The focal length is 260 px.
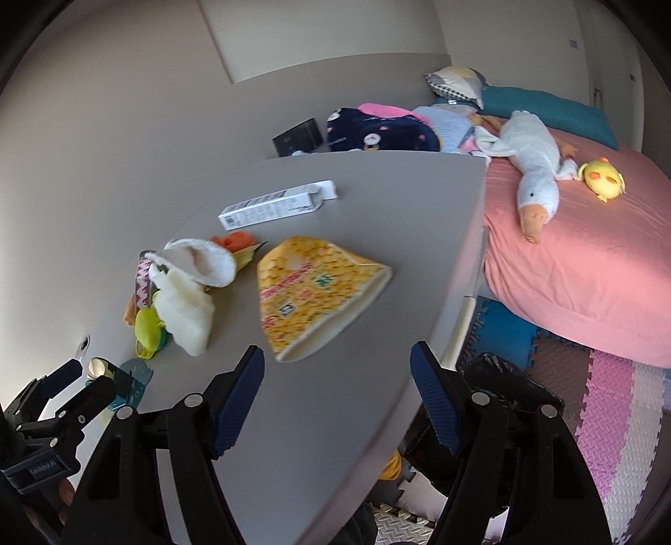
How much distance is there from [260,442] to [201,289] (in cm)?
13.4

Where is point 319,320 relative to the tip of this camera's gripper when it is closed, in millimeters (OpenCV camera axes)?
(-12, -12, 38)

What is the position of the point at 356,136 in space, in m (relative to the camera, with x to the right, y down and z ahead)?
(0.052, -0.371, 0.578)

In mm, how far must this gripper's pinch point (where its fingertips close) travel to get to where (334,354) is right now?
42

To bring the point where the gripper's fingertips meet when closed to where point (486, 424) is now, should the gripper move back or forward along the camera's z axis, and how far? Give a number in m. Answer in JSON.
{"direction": "back", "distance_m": 0.069}

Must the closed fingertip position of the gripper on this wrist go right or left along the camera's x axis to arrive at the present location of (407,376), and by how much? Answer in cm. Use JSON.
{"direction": "right", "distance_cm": 4.2}

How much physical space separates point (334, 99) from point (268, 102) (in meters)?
0.280

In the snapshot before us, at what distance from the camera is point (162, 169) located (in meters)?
0.378

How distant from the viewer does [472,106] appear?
1212 millimetres

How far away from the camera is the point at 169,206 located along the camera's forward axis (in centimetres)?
41.6

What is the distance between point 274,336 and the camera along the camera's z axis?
17.3 centimetres

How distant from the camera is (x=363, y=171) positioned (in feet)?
1.149

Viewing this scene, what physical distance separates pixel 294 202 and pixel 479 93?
1771 mm

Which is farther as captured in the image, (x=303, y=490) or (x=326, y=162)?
(x=326, y=162)

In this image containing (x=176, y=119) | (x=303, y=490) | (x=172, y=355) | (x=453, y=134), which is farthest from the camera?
(x=453, y=134)

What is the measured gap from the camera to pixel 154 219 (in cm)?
39.6

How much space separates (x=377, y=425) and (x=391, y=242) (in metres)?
0.156

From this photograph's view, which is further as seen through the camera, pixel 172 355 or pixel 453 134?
pixel 453 134

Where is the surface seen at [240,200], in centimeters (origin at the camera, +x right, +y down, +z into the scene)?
(-17.0, -14.7, 41.9)

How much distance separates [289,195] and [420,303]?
207mm

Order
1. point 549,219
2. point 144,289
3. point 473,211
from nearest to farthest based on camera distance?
1. point 473,211
2. point 144,289
3. point 549,219

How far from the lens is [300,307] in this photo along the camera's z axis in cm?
18.7

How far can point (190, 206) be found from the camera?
0.454m

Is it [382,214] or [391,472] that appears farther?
[391,472]

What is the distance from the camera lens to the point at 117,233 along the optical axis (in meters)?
0.339

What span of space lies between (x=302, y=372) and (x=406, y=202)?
0.678 feet

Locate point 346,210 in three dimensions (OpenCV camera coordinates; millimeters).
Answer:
(11, -82, 286)
